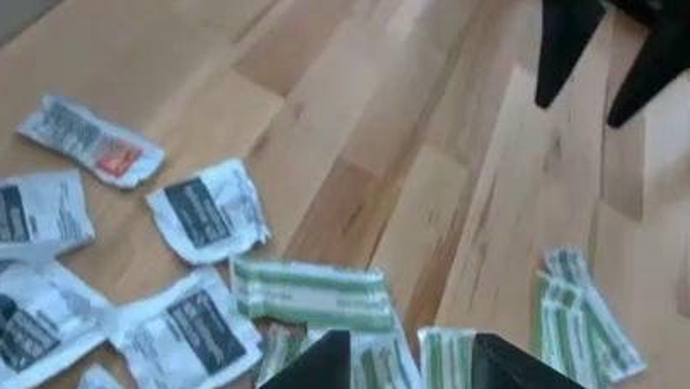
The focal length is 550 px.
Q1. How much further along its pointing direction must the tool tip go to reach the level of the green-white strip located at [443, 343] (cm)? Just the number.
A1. 16.2

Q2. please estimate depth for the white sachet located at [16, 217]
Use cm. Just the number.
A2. 23.5

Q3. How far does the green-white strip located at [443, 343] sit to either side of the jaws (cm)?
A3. right: 2.9

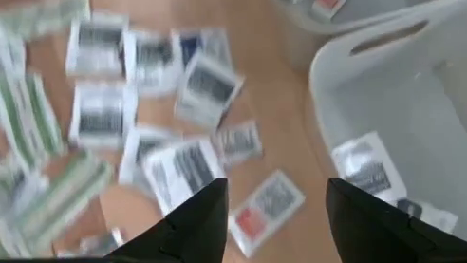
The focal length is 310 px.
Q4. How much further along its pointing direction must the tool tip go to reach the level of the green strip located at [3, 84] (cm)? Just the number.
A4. 16.0

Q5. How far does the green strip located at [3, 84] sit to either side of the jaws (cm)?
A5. left: 22.2

